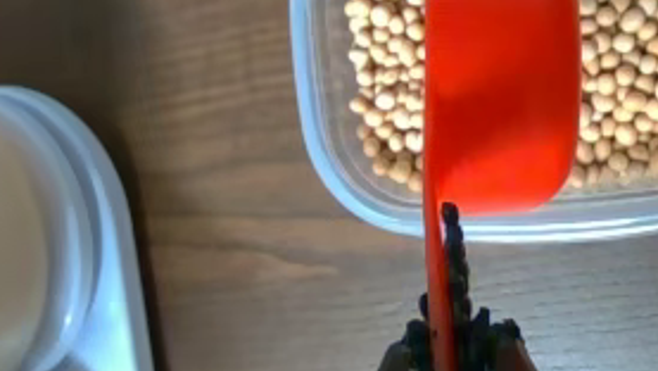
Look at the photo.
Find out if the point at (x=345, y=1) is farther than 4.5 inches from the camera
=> yes
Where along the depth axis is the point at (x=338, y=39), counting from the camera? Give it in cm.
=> It's roughly 25.9 centimeters from the lens.
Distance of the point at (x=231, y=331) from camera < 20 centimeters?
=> no
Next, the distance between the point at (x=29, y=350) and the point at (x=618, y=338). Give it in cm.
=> Somewhere around 24.6 centimeters.
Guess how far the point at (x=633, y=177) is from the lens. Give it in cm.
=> 22.1 centimeters from the camera.
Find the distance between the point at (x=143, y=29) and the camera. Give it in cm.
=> It's about 37.5 centimeters away.
